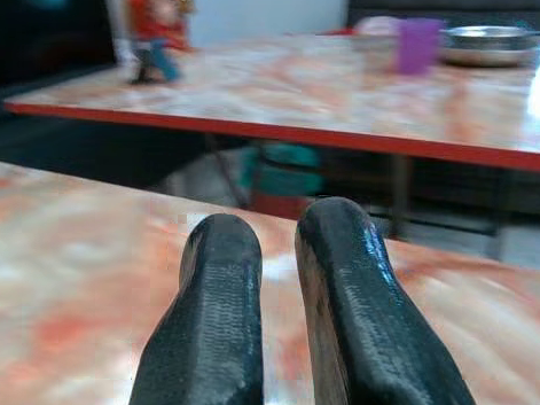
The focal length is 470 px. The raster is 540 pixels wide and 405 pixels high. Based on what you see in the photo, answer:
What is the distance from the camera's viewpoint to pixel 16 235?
0.340 m

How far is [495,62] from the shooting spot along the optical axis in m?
0.841

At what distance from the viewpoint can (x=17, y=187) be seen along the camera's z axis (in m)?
0.424

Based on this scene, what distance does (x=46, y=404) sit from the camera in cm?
20.2

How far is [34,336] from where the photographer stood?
0.792 feet

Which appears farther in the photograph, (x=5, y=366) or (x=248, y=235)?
(x=5, y=366)

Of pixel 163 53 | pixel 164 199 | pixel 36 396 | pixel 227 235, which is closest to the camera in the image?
pixel 227 235

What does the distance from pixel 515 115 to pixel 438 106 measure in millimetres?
90

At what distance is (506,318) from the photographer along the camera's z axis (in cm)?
24.8

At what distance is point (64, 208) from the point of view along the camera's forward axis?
1.245 feet

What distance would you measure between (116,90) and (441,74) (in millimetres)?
562

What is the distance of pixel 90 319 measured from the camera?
0.830 ft

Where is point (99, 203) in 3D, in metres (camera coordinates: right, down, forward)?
(-0.144, 0.001, 0.384)

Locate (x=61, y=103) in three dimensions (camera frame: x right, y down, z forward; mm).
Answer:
(-360, -170, 783)

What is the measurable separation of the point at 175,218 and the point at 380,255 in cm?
29.2

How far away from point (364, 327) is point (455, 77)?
0.797 metres

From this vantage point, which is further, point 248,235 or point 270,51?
point 270,51

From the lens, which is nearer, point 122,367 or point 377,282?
point 377,282

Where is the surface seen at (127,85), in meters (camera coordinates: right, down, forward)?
(-0.257, -0.211, 0.829)

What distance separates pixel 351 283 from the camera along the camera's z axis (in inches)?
2.70

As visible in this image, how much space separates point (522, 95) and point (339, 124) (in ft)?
0.942

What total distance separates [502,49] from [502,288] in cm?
70.0

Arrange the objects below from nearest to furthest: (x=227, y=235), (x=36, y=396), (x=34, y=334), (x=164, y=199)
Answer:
(x=227, y=235) < (x=36, y=396) < (x=34, y=334) < (x=164, y=199)
